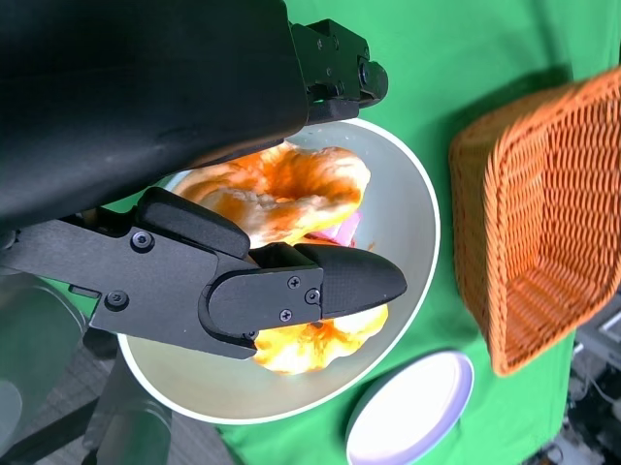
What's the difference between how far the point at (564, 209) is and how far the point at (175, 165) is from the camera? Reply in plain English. Taking the point at (175, 165) as the reference, the point at (564, 209) is farther away by 13.6 inches.
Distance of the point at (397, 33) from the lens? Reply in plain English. Seen from the camera, the point at (397, 33) lies at a depth of 10.9 inches.
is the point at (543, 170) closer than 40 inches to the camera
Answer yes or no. yes
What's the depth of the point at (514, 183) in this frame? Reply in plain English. The point at (514, 183) appears at a camera distance of 15.4 inches.
